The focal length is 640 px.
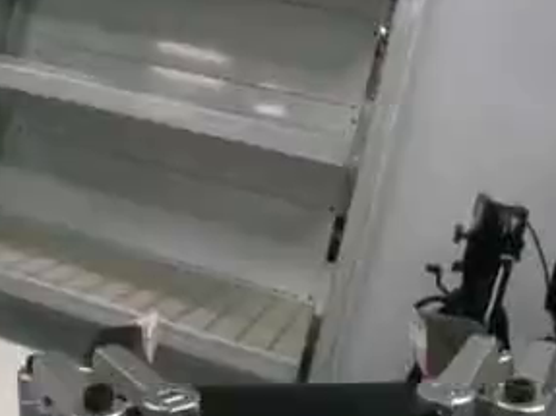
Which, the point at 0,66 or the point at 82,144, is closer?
the point at 0,66

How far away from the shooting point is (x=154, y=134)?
57.81 inches

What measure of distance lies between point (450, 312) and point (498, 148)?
0.516 metres

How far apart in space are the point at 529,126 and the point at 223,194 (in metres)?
0.713

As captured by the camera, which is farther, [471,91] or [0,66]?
[471,91]

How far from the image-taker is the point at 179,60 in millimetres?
1468

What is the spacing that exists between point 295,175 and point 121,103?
17.72 inches

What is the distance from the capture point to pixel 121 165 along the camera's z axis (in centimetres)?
149.1

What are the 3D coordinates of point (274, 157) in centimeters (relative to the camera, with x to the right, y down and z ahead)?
(-0.9, -11.0, 140.5)

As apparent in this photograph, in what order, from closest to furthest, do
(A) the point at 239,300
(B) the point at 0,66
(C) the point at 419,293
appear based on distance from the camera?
(B) the point at 0,66 < (A) the point at 239,300 < (C) the point at 419,293

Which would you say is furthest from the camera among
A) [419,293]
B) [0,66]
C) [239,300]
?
[419,293]

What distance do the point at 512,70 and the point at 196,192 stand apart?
771 millimetres

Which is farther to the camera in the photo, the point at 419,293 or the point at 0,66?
the point at 419,293

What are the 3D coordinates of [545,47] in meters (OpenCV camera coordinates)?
(0.606, -0.364, 1.447)

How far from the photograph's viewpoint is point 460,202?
148.1cm

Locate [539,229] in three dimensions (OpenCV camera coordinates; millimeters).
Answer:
(596, 48, 1465)

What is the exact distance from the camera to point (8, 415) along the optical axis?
581 millimetres

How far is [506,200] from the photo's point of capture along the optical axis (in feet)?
4.805

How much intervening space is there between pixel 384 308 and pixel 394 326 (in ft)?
0.149

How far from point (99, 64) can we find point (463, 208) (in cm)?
91.5

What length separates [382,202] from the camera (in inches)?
58.82

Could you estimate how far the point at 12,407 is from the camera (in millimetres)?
600

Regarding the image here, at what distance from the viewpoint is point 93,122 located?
4.928 feet
